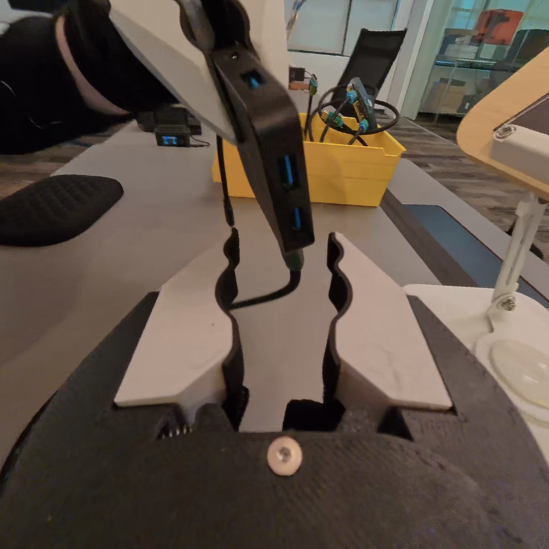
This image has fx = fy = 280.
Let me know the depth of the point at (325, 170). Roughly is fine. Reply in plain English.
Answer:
Approximately 44 cm.
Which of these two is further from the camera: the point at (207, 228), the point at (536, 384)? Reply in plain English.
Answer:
The farther one is the point at (207, 228).
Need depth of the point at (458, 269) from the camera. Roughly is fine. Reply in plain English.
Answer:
The depth is 36 cm.
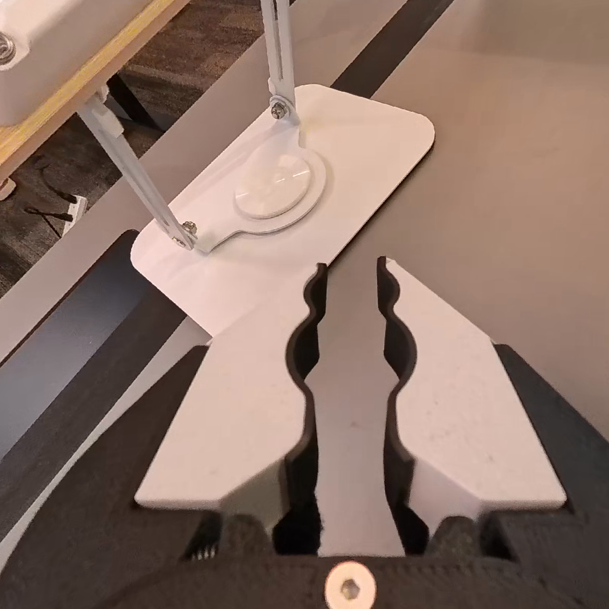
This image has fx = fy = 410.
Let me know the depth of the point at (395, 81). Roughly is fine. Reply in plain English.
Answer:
Approximately 34 cm.
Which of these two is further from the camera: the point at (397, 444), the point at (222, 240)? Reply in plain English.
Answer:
The farther one is the point at (222, 240).
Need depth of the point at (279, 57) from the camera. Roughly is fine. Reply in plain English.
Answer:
The depth is 30 cm.
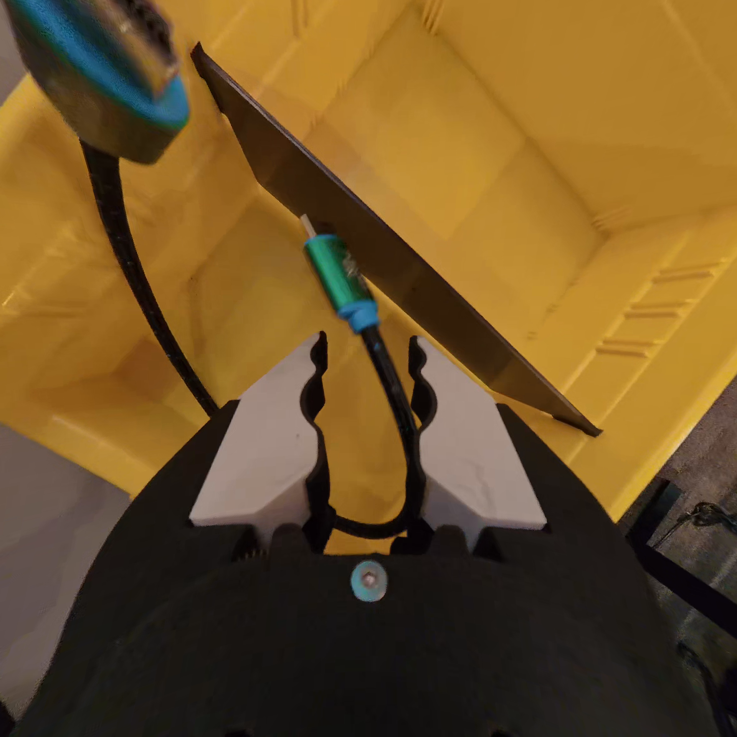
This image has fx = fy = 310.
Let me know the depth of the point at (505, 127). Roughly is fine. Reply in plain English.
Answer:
Approximately 19 cm.
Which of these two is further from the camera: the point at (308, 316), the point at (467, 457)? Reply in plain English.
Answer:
The farther one is the point at (308, 316).
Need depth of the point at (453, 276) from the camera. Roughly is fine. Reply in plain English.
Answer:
The depth is 20 cm.
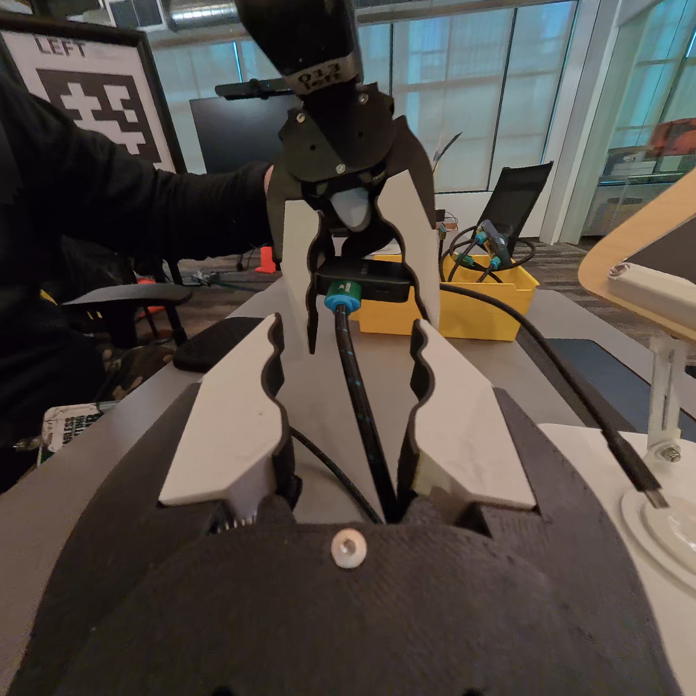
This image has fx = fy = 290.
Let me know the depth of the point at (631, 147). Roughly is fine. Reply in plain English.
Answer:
Approximately 385 cm.
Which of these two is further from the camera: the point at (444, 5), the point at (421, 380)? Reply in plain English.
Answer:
The farther one is the point at (444, 5).
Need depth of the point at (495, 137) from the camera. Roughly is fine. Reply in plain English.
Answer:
The depth is 431 cm.
